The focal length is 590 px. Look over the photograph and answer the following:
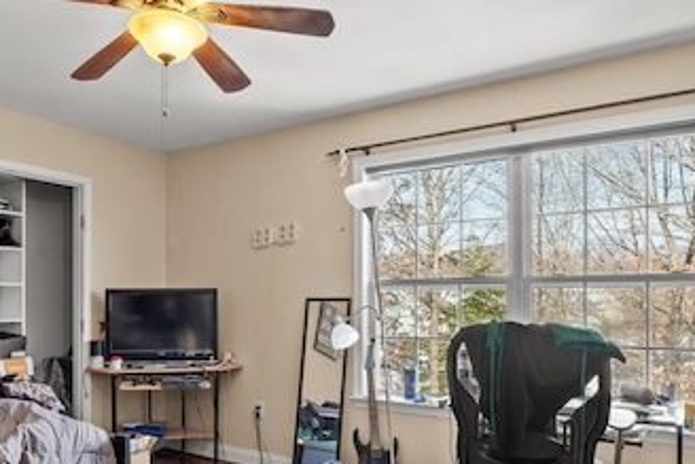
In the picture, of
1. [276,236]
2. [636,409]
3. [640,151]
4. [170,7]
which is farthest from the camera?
[276,236]

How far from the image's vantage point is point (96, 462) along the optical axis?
6.92 feet

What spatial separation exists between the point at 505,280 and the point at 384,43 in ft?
4.96

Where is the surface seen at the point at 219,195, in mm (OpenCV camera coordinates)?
(-1030, -274, 4550)

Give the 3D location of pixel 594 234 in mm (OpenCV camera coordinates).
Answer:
(1289, 30, 3381)

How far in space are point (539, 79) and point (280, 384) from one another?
2533mm

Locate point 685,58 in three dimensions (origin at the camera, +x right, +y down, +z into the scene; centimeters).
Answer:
(158, -81, 317)

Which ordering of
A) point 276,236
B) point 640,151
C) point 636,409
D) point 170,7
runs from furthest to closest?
point 276,236
point 640,151
point 636,409
point 170,7

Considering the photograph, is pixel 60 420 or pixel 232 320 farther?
pixel 232 320

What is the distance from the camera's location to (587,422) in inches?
88.5

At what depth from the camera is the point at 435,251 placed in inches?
150

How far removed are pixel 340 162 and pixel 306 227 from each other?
1.66 ft

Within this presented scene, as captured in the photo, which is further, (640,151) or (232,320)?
(232,320)

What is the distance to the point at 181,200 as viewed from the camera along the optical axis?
476 cm

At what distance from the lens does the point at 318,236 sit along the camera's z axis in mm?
4082

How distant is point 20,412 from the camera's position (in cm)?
219

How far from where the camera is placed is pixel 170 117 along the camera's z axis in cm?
396

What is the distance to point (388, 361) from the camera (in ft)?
12.7

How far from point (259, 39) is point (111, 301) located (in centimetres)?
227

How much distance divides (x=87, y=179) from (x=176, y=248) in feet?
3.13

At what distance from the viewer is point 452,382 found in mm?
2421

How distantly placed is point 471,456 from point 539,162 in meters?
1.81
